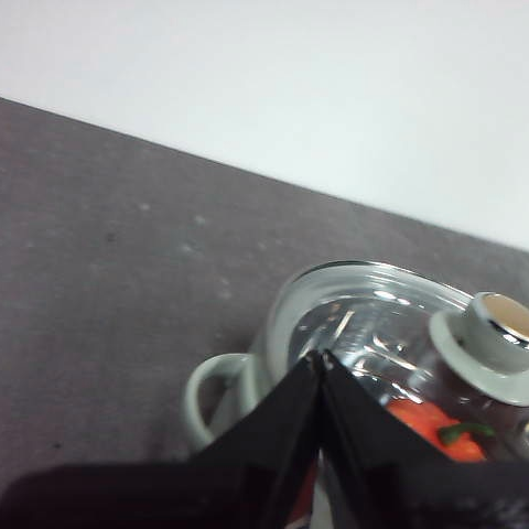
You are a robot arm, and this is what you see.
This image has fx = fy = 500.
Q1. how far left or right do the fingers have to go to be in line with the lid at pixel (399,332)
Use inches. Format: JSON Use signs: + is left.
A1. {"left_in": -2.4}

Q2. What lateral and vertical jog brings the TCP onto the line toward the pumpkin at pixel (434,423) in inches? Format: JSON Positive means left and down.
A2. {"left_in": -2.9, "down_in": 5.3}

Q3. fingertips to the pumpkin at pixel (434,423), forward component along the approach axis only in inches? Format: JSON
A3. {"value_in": 5.8}

